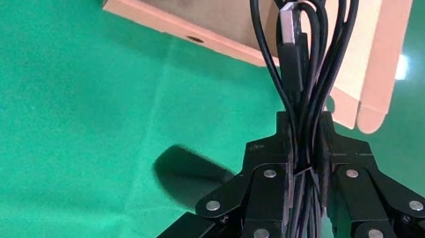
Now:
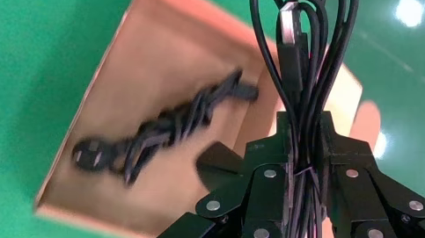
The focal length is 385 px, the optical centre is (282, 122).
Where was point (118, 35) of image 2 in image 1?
out of view
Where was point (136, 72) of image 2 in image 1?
out of view
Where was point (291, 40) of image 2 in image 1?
moved
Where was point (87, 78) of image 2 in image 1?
out of view
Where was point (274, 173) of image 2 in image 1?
on the gripper
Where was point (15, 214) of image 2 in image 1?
[88, 7]
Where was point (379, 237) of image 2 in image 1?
on the gripper
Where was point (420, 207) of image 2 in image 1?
on the gripper
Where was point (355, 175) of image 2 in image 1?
on the gripper
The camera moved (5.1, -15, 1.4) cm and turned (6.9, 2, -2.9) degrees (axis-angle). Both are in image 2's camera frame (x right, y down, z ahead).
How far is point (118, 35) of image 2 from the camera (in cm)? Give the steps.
Same point in image 1: out of view, so can't triangulate
Estimated depth ≈ 37.2 cm
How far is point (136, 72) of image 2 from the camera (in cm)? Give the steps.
Same point in image 1: out of view, so can't triangulate
Estimated depth ≈ 38.2 cm
